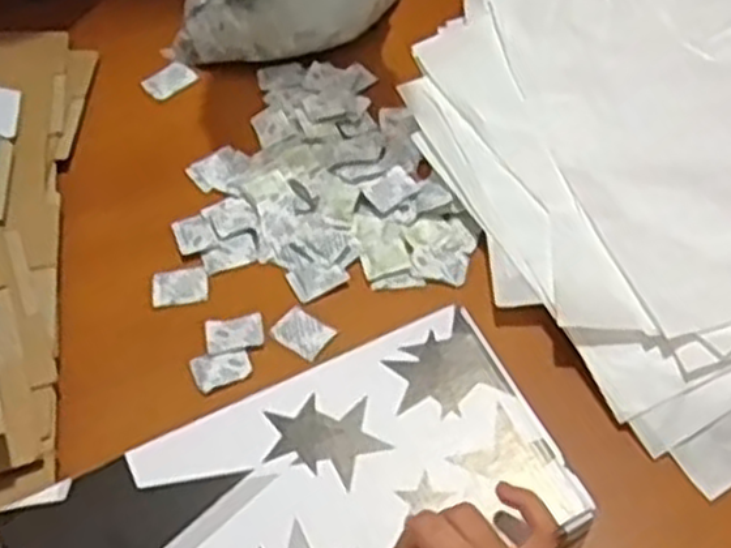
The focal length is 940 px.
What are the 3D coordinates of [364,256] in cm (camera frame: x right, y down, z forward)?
(0.0, -1.3, 69.8)

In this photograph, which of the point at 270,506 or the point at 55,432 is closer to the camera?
the point at 270,506

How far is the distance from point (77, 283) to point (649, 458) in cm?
41.6

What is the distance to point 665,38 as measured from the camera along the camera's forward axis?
77.5 centimetres

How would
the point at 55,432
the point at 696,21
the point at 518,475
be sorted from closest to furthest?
the point at 518,475
the point at 55,432
the point at 696,21

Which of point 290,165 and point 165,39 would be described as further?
point 165,39

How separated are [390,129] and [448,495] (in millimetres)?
365

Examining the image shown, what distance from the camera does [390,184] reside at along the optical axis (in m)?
0.72

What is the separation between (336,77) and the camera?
0.80 meters

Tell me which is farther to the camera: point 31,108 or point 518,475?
point 31,108

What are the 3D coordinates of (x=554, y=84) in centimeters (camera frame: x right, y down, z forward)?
(15.2, -15.3, 75.6)

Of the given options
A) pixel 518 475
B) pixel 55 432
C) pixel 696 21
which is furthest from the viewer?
pixel 696 21

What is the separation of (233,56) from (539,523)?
1.664ft

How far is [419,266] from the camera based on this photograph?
0.69 metres

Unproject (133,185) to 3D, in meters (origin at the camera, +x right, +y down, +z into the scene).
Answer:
(-0.182, -0.069, 0.750)

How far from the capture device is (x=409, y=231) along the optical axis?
0.71 metres

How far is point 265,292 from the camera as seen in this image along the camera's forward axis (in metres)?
0.69

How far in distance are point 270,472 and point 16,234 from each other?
31.4 cm

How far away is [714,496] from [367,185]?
0.33m

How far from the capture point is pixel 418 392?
0.53 meters

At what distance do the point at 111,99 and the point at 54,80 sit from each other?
50 mm

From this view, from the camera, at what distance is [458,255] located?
2.292 feet

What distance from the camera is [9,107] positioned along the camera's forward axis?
77.3 cm
